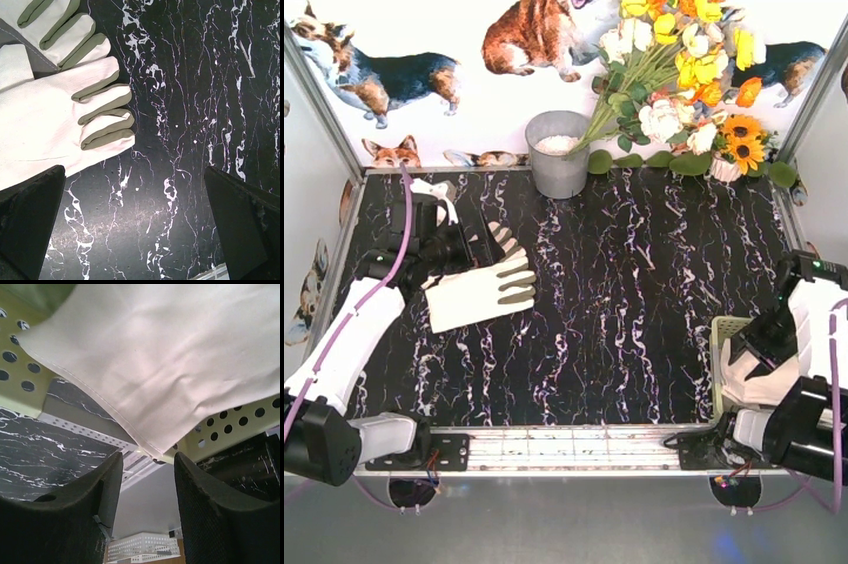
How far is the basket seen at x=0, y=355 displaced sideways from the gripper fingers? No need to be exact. Roughly 9 cm left for the basket seen at x=0, y=355.
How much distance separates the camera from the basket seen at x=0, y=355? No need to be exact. It's about 14 cm away.
